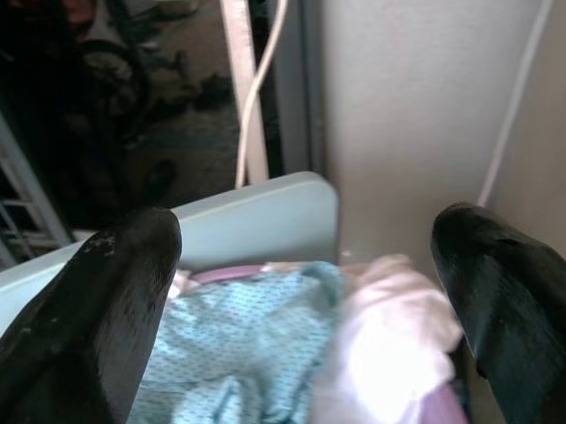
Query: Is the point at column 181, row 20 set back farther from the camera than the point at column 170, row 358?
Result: yes
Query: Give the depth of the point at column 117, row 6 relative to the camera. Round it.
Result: about 83 centimetres
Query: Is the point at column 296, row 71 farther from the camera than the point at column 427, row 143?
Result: no
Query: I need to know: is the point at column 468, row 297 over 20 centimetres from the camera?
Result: no
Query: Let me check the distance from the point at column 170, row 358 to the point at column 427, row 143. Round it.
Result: about 62 centimetres
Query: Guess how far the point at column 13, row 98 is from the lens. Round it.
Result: about 94 centimetres
